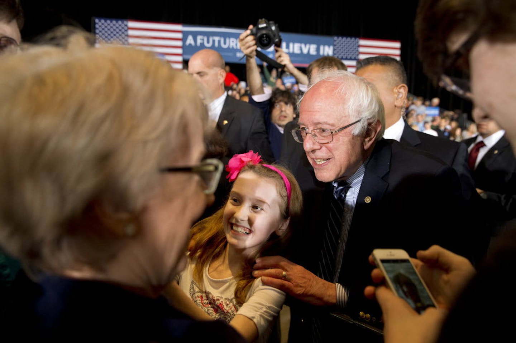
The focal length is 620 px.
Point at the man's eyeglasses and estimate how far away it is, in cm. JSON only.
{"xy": [319, 133], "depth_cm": 142.8}
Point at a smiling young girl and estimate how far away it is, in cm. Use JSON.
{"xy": [241, 247], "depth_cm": 135.2}
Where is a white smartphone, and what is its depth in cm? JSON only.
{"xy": [403, 277], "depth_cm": 95.4}
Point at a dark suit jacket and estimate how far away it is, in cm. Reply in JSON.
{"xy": [386, 222], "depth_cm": 135.2}
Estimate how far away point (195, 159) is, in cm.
85.0
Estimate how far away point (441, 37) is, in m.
0.868
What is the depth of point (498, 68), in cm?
82.5
